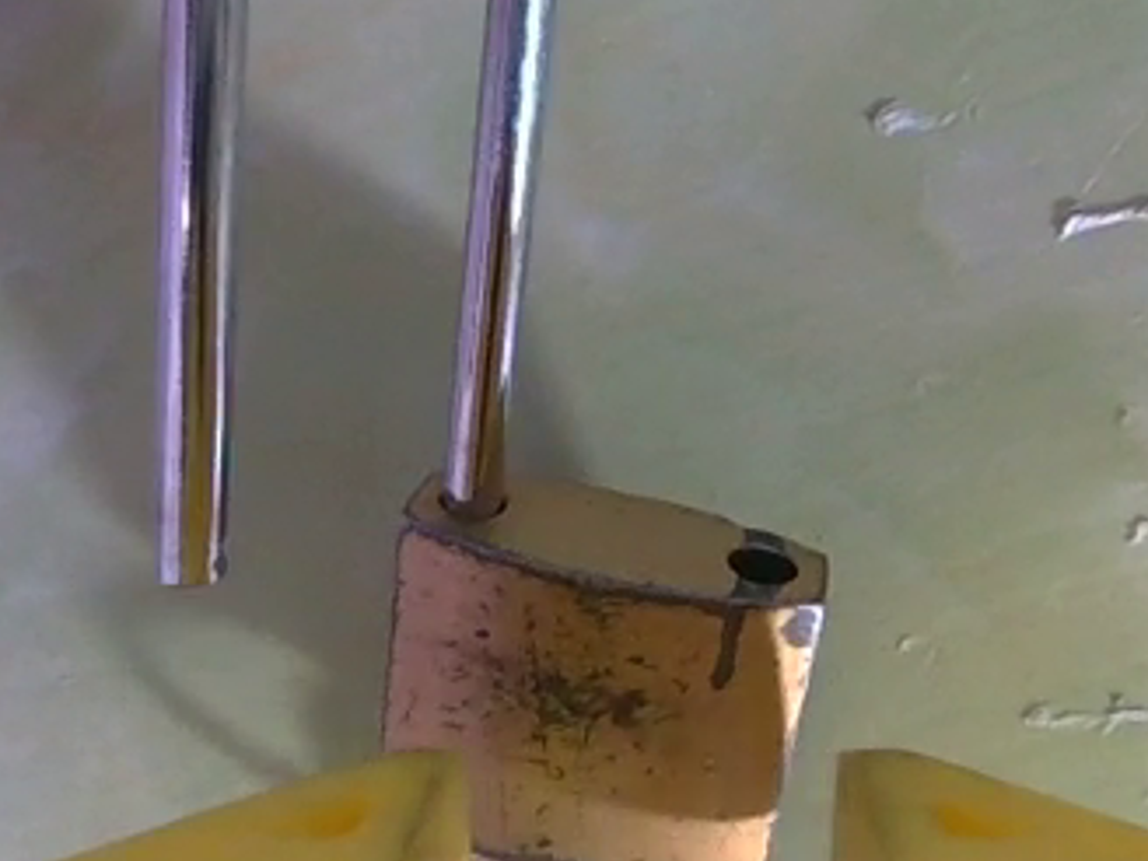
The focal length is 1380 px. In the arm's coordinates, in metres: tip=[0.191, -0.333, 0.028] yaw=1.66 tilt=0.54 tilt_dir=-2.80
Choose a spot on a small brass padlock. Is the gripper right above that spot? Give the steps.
Small brass padlock: pixel (610, 645)
Where the gripper would land: (645, 733)
Gap right in the image: about -0.001 m
Gap up in the image: about 0.007 m
Image right, in the arm's axes = (cos(yaw), sin(yaw)) = (cos(1.66), sin(1.66)) = (-0.089, 0.996)
Image up, in the arm's axes = (-sin(yaw), cos(yaw)) = (-0.996, -0.089)
Move = gap right * image right + gap up * image up = -0.001 * (-0.089, 0.996) + 0.007 * (-0.996, -0.089) = (-0.007, -0.002) m
Target = tip + move = (0.191, -0.333) + (-0.007, -0.002) = (0.184, -0.335) m
Length of the move = sqrt((-0.007)^2 + (-0.002)^2) = 0.007 m
Lined up (within 0.02 m)? 0.007 < 0.02, so yes
